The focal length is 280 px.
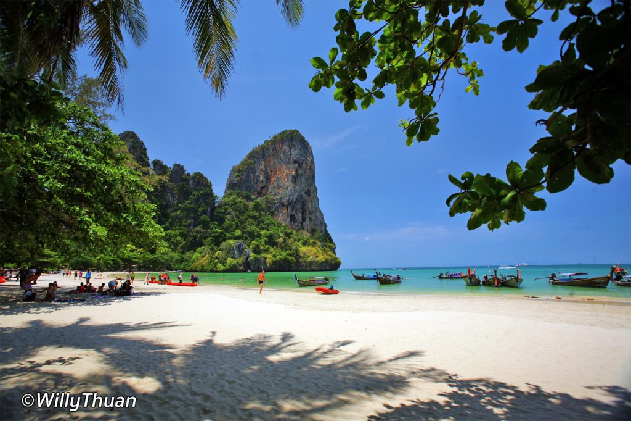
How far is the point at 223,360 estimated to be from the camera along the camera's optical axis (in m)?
4.26

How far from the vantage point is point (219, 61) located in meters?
5.83

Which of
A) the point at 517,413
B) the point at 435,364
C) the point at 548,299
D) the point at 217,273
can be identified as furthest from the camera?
the point at 217,273

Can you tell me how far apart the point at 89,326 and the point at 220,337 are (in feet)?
10.7

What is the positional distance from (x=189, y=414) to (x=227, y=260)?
64.7 meters

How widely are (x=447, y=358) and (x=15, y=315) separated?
1055 cm

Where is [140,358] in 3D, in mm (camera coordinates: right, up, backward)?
(-2597, -2203, -4117)

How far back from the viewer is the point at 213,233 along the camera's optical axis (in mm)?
72062

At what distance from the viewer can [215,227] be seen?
74.1 metres

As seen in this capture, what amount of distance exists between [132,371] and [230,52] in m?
5.92

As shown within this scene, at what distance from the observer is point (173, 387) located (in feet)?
10.5

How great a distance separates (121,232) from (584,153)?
13.5 metres

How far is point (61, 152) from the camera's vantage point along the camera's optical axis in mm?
9195

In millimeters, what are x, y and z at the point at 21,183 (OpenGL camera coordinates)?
(-8376, 763, -7883)

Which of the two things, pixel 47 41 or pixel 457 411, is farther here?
pixel 47 41

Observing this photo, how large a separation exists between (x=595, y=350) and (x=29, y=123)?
8.97 meters

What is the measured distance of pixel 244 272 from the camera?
2564 inches

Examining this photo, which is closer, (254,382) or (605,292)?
(254,382)

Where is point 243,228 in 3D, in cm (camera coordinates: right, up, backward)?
(-1933, -489, -7456)

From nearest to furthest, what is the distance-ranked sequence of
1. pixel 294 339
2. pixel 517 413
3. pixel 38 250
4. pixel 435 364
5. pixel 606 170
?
pixel 606 170 → pixel 517 413 → pixel 435 364 → pixel 294 339 → pixel 38 250

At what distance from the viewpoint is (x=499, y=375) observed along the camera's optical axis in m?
3.82

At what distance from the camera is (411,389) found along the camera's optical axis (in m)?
3.33

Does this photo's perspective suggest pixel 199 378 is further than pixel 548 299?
No
